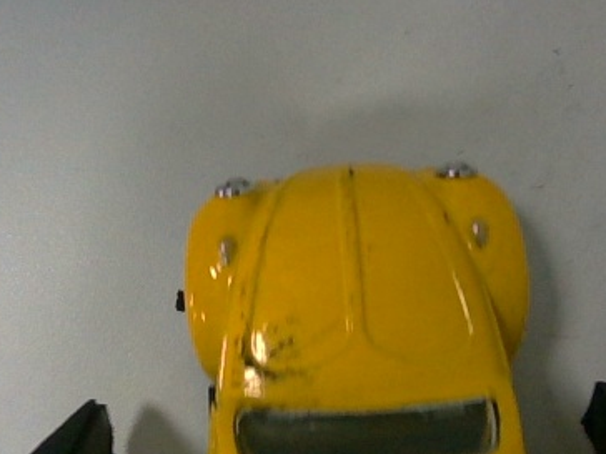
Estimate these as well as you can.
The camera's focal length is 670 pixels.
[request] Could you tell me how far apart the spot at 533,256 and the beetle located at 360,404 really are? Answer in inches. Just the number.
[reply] 2
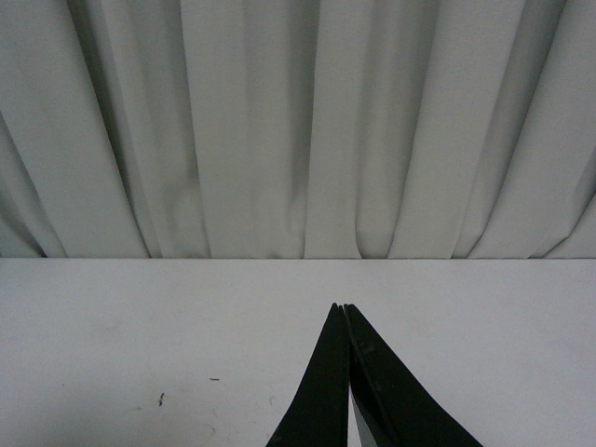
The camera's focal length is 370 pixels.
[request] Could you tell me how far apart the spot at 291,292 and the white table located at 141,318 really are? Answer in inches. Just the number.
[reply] 8
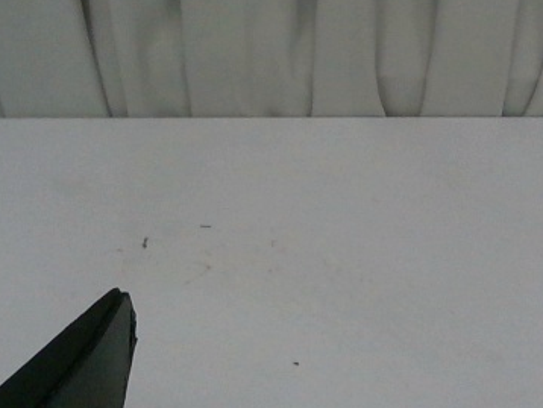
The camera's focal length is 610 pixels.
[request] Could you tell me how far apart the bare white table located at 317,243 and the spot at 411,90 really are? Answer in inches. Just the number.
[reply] 9
